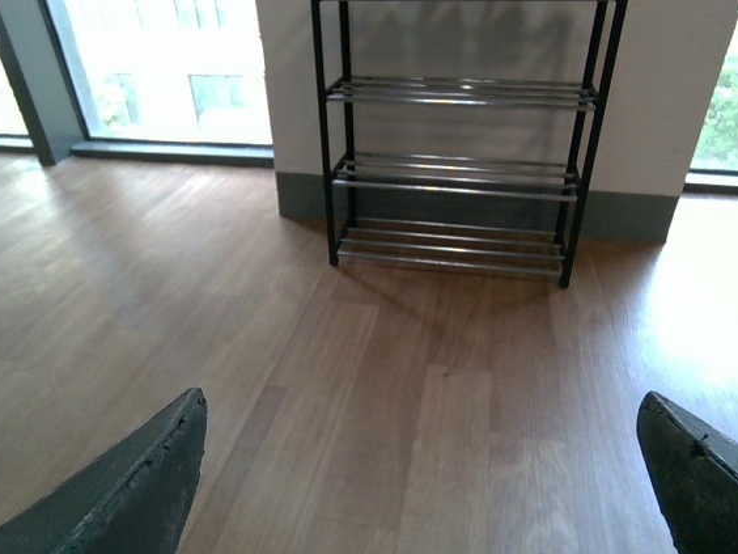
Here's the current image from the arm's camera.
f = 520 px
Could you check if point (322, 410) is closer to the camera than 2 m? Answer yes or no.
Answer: yes
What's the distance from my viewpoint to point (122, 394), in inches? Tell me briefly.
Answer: Point (122, 394) has a depth from the camera of 34.0 in.
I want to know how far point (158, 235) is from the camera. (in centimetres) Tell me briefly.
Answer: Point (158, 235) sits 130.3 cm from the camera.
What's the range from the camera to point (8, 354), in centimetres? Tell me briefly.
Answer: From the viewpoint of this photo, point (8, 354) is 95.1 cm away.
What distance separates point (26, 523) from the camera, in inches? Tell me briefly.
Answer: From where the picture was taken, point (26, 523) is about 2.5 in away.
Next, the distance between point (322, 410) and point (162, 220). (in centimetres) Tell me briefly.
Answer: The straight-line distance between point (322, 410) and point (162, 220) is 80.6 cm.
